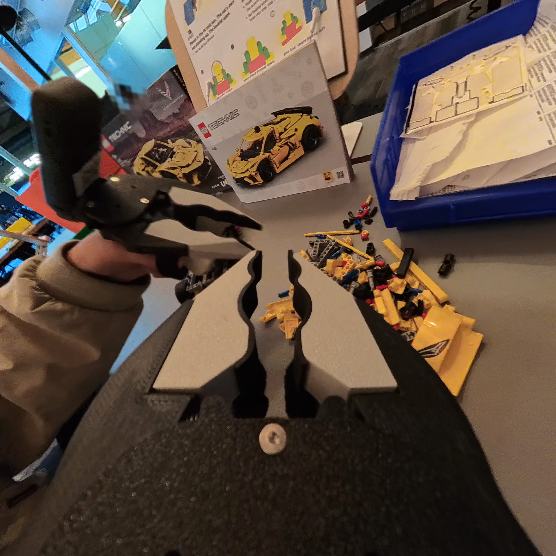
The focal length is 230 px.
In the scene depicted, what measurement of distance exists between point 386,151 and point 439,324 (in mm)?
195

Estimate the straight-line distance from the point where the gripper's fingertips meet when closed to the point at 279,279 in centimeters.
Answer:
19.9

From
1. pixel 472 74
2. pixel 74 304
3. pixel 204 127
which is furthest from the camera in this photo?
pixel 204 127

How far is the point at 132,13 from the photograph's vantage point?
370.9 cm

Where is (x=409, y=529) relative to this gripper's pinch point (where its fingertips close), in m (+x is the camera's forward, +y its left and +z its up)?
(-0.114, -0.022, -0.057)

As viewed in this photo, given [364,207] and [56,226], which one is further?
[56,226]

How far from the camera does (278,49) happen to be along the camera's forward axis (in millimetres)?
353

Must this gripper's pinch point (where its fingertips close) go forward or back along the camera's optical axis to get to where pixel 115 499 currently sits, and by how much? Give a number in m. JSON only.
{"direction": "back", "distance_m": 0.111}

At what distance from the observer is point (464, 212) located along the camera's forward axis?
227mm

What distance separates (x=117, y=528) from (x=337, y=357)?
0.191ft

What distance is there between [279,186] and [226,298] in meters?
0.430

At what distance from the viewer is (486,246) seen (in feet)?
0.772

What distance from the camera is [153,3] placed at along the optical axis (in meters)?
3.496

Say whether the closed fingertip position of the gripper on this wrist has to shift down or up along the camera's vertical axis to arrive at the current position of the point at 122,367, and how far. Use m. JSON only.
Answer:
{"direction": "down", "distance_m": 0.042}

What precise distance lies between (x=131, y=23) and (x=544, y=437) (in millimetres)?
6176

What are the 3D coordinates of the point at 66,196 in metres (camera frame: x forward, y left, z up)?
(0.199, 0.181, 0.069)

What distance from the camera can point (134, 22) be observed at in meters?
3.770

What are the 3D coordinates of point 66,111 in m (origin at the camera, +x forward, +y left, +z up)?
(0.150, 0.136, 0.107)

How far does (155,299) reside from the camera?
1.619 ft

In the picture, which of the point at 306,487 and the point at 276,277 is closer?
the point at 306,487

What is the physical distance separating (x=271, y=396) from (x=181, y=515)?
0.749 feet

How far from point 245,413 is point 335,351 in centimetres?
22.2

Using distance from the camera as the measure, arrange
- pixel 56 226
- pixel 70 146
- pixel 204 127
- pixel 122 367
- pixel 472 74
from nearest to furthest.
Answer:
1. pixel 122 367
2. pixel 70 146
3. pixel 472 74
4. pixel 204 127
5. pixel 56 226

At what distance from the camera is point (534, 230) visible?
0.222 meters

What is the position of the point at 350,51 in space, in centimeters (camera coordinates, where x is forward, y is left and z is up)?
(31.2, -9.7, 30.3)

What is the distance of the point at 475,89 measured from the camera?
28.6cm

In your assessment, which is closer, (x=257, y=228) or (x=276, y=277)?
(x=257, y=228)
